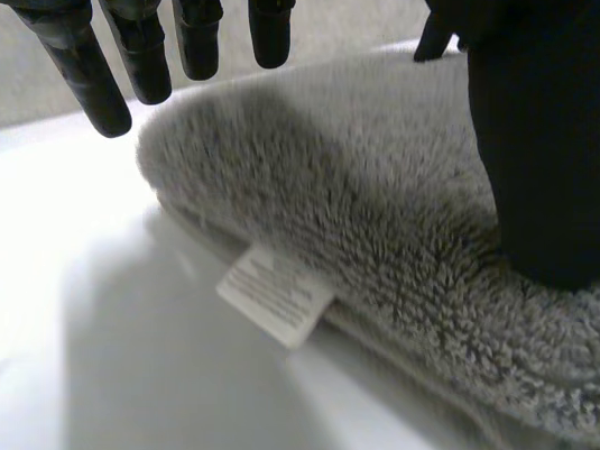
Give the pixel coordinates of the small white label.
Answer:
[273,295]

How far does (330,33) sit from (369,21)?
7.6 centimetres

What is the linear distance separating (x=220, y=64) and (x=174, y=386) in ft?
1.736

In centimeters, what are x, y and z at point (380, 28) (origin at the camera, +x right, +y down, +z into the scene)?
(13.5, -32.8, 74.5)

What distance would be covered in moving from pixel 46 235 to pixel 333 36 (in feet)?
1.814

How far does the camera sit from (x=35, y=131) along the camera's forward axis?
514 mm

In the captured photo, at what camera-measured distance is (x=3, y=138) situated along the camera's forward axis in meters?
0.493

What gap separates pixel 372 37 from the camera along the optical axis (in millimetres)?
745

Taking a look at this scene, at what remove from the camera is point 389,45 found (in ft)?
2.479

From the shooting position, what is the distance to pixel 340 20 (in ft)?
2.319

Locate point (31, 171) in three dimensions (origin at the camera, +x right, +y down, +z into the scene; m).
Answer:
(-0.251, -0.051, 0.404)

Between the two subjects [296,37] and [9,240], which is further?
[296,37]

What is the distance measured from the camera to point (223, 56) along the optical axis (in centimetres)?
64.3

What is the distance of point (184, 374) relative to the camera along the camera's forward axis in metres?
0.233

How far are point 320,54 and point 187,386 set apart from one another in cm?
60.9

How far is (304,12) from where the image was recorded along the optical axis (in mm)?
675
